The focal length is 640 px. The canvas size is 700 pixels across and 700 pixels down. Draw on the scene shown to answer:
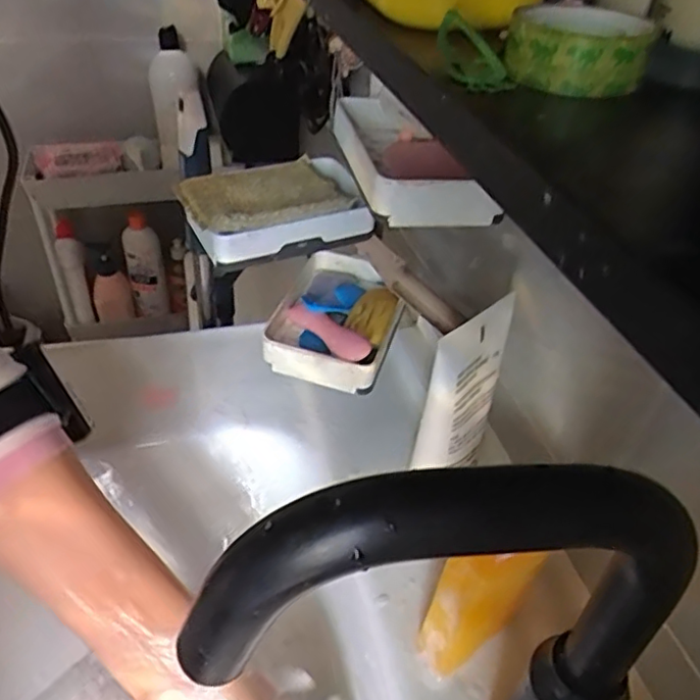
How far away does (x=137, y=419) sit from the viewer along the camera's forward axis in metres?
0.523

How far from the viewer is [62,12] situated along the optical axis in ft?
3.552

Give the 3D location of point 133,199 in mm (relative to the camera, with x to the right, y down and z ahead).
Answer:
(-365, -253, 1079)

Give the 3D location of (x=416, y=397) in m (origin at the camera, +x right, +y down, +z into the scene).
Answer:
(0.056, 0.040, 0.536)

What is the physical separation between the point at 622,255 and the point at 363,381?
0.325 metres

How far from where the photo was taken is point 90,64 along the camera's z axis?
3.596ft

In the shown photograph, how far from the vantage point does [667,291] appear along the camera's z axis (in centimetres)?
11.3

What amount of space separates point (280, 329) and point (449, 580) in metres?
0.241

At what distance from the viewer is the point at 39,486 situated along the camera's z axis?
338mm

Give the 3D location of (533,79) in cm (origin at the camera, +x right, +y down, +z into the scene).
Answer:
(5.6, -8.3, 19.6)

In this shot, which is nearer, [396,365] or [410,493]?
[410,493]

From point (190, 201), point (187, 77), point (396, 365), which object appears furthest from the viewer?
point (187, 77)

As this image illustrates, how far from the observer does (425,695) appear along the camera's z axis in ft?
1.168

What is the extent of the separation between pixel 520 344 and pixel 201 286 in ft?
1.075

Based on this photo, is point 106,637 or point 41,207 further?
point 41,207

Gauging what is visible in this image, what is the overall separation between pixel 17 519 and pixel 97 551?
0.145 ft

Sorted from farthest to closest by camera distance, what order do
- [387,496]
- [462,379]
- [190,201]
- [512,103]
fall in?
[190,201] > [462,379] > [512,103] > [387,496]

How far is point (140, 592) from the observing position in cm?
36.0

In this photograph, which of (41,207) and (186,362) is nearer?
(186,362)

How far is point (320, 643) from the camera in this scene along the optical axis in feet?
1.523

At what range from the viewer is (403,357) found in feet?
1.834

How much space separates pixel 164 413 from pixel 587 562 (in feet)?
1.102

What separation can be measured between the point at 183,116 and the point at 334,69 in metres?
0.220
